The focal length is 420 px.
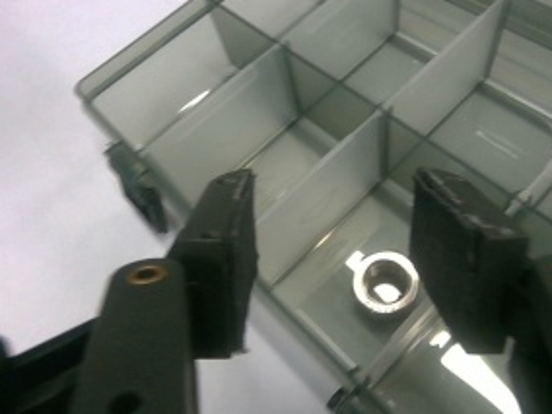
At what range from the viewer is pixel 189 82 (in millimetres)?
197

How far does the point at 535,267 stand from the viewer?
6.7cm

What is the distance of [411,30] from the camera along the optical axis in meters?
0.20

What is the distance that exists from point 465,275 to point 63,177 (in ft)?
0.62

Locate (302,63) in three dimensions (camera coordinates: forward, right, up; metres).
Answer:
(0.148, 0.009, 0.050)

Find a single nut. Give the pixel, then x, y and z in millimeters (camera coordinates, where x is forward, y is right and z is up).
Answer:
[385,282], at (143, 38, -26)

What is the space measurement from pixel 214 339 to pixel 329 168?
69mm

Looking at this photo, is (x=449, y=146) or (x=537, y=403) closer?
(x=537, y=403)

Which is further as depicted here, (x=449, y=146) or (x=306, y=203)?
(x=449, y=146)

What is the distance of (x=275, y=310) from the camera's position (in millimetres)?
111

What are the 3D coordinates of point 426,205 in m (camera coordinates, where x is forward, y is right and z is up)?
(0.089, 0.032, 0.000)

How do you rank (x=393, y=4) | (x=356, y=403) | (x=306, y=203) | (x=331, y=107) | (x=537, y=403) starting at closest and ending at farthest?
(x=537, y=403) < (x=356, y=403) < (x=306, y=203) < (x=331, y=107) < (x=393, y=4)

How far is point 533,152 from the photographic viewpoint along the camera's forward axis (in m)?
0.15

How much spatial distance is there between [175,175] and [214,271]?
0.09m

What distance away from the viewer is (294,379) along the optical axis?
139mm

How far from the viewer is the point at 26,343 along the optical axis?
0.17 meters

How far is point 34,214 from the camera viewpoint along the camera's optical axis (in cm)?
19.8

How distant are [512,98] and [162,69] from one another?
0.479ft
